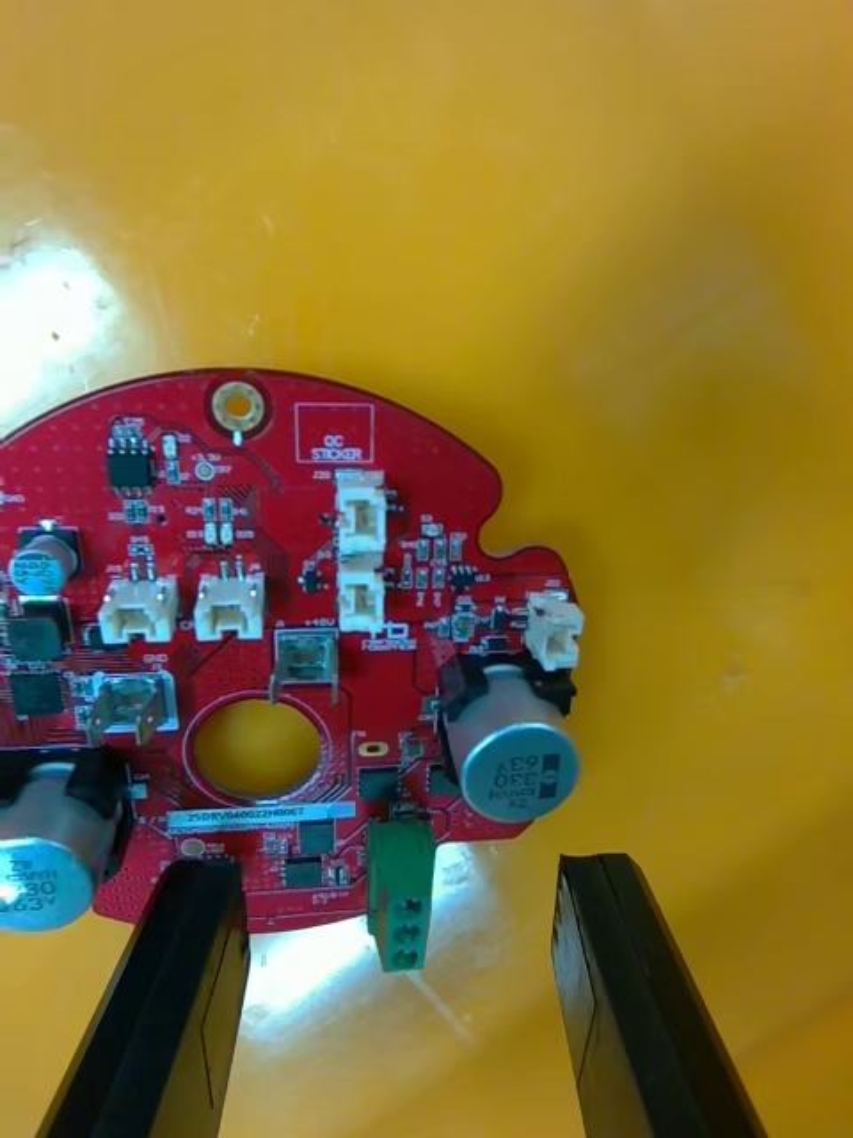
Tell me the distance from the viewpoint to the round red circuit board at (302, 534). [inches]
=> 3.5 inches.
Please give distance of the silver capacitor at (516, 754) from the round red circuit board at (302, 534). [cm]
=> 3.9 centimetres.
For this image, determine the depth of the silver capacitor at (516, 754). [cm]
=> 8.7 centimetres.
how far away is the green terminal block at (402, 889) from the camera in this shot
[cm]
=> 10.2 centimetres.
